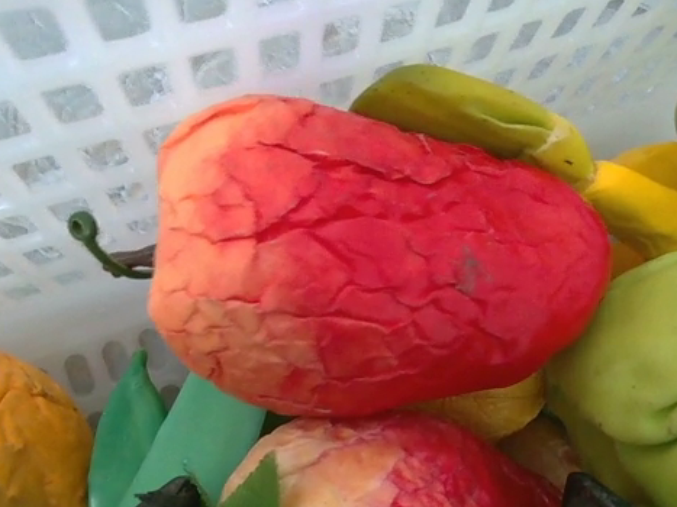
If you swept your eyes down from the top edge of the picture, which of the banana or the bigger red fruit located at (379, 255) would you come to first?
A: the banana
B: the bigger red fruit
A
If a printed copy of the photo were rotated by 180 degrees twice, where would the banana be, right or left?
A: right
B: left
A
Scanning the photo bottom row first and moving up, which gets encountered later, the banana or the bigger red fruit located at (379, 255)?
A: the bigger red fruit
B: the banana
B
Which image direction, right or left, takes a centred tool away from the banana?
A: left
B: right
A
